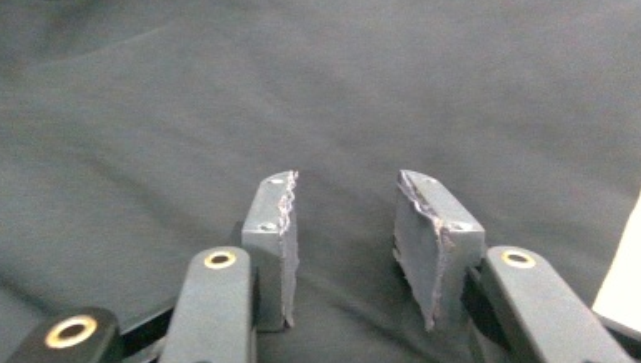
Q: Say whether point (598, 218) is located less than 8.4 centimetres from the camera that shot this. (yes/no)
A: no
Q: Would you say point (591, 195) sits under 23 centimetres away from the camera? (yes/no)
A: yes
Q: does the camera sit more than 4 centimetres from point (496, 280)
(yes/no)
A: yes
Q: Looking at this photo, would you say point (139, 129) is nearer to the camera than point (443, 328)? (yes/no)
A: no
Q: point (620, 107) vs point (154, 5), which is further away
Use a full sentence.
A: Comparing point (620, 107) with point (154, 5), the object at greater depth is point (154, 5).
Q: Q: distance between point (496, 280) and point (598, 218)? A rough figure will do. Use a full sentence.
A: Point (598, 218) lies at a distance from point (496, 280) of about 9 centimetres.
